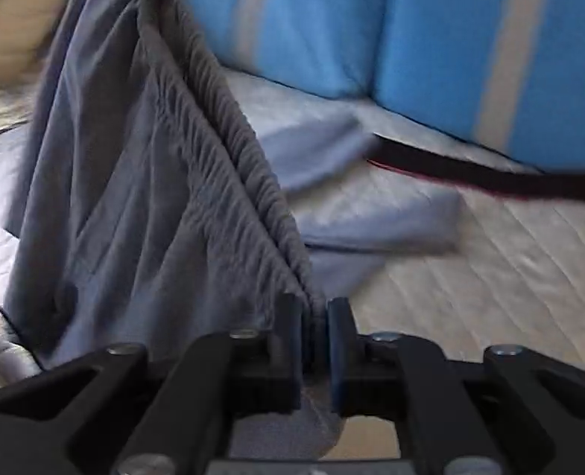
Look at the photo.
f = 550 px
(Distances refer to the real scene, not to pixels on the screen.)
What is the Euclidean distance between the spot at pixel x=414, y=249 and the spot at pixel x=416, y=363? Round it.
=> 0.54m
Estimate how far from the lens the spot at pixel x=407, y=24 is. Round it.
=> 0.71m
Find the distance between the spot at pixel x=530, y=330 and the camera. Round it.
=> 0.52m
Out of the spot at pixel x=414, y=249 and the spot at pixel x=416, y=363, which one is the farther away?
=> The spot at pixel x=414, y=249
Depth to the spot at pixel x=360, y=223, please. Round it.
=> 0.65m
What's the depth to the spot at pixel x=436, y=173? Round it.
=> 0.70m
